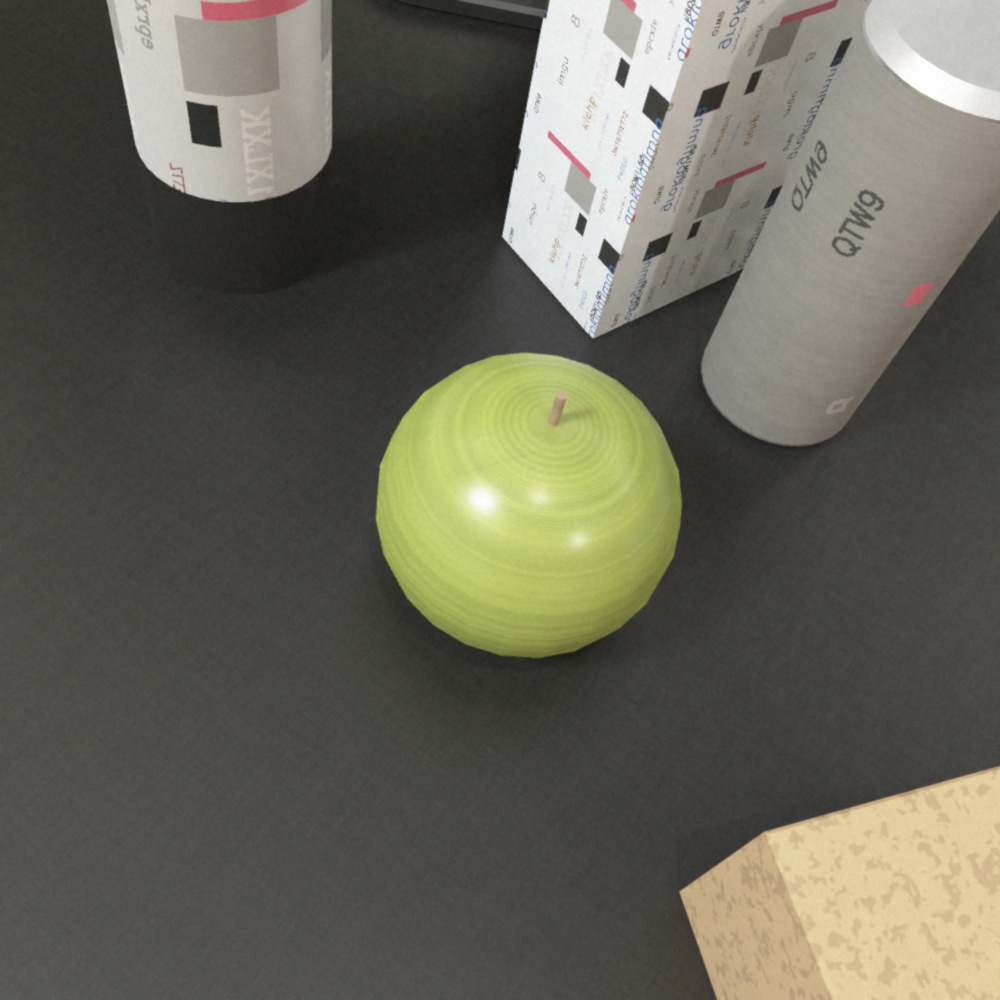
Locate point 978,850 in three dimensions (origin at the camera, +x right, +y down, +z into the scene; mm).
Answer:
(98, 72, 206)

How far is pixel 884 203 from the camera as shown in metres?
0.249

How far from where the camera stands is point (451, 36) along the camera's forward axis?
0.428 meters

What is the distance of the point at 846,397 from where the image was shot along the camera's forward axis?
311 millimetres

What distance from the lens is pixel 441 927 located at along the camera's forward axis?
0.242 m

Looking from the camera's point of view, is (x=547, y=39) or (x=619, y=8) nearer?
(x=619, y=8)

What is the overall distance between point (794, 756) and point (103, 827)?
0.589 ft

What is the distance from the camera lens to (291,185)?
0.308 metres

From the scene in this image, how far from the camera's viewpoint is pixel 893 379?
358 mm

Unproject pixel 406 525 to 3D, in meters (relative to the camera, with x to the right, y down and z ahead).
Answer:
(-0.022, 0.006, 0.240)

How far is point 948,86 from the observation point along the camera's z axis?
22.4 cm

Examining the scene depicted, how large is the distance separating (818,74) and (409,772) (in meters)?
0.233

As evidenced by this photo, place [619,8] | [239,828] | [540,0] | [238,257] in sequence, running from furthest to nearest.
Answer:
[540,0], [238,257], [619,8], [239,828]

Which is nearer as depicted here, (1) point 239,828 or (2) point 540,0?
(1) point 239,828

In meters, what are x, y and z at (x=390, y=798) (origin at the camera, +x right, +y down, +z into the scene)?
(-0.028, 0.076, 0.256)

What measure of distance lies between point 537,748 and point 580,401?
94mm

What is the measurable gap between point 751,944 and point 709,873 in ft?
0.063

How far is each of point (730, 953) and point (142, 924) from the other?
135 mm

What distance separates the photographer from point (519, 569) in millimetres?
229

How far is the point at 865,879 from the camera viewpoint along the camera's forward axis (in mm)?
200

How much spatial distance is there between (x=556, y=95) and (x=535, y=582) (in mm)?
161

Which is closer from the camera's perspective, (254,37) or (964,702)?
(254,37)

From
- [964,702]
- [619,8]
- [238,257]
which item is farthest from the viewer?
[238,257]
